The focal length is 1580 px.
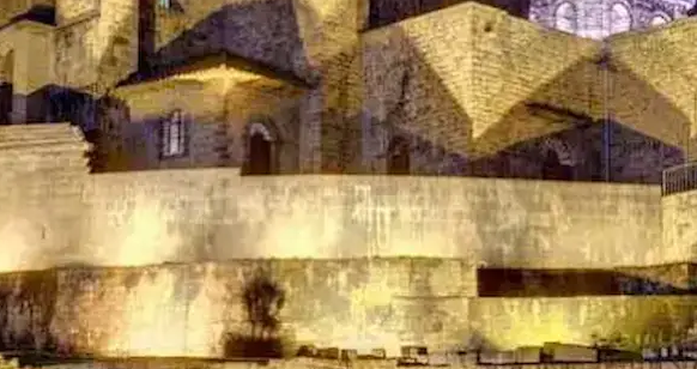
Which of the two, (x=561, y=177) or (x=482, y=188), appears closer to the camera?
(x=482, y=188)

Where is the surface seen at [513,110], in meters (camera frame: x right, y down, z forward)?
(3.44, -1.54, 33.04)

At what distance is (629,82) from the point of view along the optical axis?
34295 mm

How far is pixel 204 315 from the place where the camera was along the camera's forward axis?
79.4 ft

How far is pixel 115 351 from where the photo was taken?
24831 mm

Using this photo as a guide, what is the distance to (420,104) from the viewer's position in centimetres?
3356

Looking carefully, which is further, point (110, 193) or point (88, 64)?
point (88, 64)

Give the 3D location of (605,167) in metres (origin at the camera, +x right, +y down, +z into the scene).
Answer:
(5.53, -0.37, 34.05)

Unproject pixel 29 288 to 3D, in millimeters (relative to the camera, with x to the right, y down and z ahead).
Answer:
(-5274, 1712, 26121)

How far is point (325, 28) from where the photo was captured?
3503 centimetres

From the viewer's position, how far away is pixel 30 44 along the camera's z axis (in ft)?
119

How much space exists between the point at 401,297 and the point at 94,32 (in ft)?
48.6

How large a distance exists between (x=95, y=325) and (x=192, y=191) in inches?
108

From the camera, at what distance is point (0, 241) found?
27.6 m

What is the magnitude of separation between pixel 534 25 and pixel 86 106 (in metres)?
10.0

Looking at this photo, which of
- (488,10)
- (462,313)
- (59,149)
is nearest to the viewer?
(462,313)

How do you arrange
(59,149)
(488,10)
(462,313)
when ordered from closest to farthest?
(462,313) < (59,149) < (488,10)

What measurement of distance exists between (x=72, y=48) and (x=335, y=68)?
6097 mm

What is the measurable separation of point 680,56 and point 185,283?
13.5 metres

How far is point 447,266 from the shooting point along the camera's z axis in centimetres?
2329

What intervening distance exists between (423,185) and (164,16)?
13206mm

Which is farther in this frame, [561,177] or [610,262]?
[561,177]

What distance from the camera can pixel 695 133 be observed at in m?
32.5
